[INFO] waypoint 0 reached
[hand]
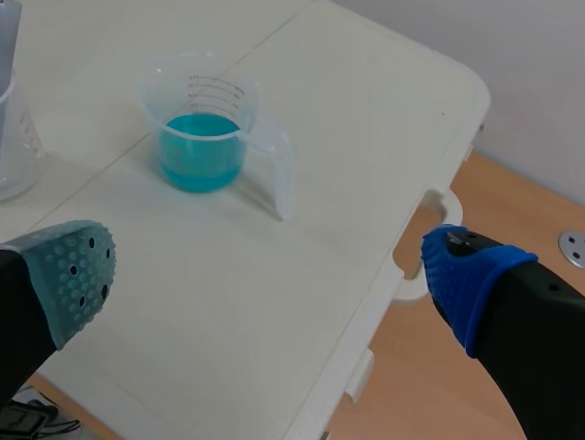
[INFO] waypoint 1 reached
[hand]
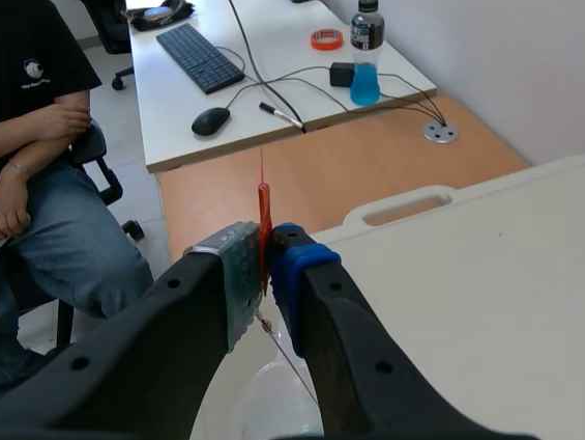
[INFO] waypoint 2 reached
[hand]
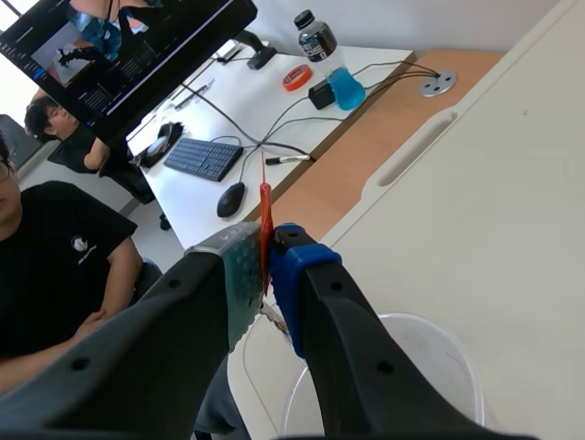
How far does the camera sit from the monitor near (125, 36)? 112.3cm.
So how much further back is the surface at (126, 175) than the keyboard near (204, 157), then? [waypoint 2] 122.6cm.
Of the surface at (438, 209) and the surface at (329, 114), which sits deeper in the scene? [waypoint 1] The surface at (329, 114).
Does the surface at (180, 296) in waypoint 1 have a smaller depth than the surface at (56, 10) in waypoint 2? Yep.
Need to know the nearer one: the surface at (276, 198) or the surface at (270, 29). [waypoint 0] The surface at (276, 198).
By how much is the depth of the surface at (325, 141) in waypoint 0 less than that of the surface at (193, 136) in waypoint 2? 96.1cm.
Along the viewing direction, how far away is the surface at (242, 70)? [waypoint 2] 154.1cm.
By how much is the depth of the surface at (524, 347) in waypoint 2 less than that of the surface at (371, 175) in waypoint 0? 17.8cm.
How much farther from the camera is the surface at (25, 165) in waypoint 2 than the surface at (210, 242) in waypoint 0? 250.4cm.
